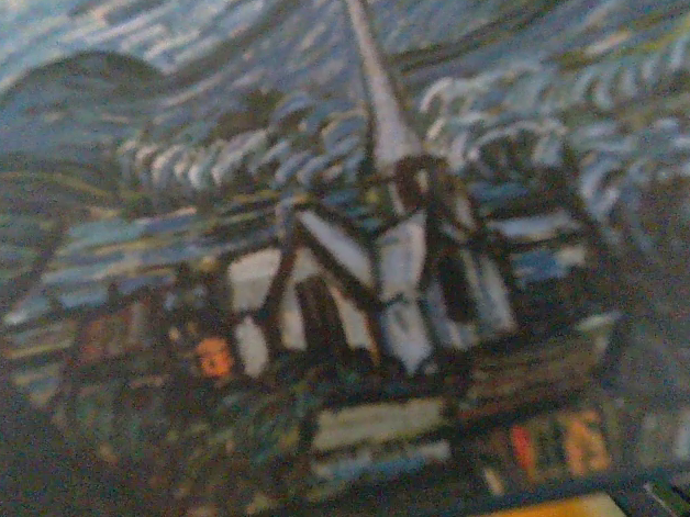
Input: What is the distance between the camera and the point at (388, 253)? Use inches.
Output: 3.7 in
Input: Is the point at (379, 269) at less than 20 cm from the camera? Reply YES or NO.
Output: YES
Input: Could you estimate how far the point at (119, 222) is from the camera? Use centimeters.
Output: 9.8 cm
